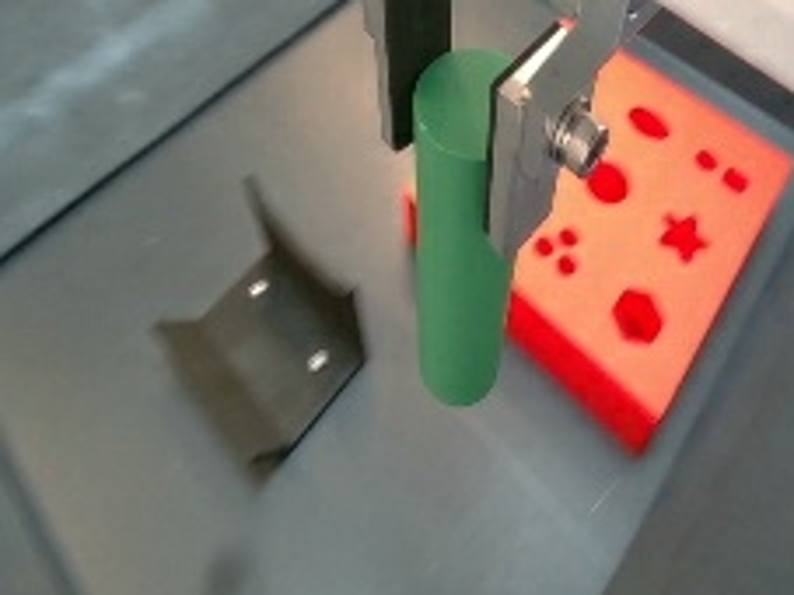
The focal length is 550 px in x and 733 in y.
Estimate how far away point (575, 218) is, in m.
0.425
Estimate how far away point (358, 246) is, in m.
0.479
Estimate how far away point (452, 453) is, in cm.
39.6
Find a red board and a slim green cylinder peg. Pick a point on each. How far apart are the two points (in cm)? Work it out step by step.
Red board: pixel (631, 267), depth: about 40.4 cm
Slim green cylinder peg: pixel (463, 281), depth: about 16.7 cm
Offset in the image plane: about 13.6 cm
Depth offset = 40.4 - 16.7 = 23.7 cm
Total distance = sqrt(offset in the image plane^2 + depth offset^2) = sqrt(13.6^2 + 23.7^2) = 27.3 cm
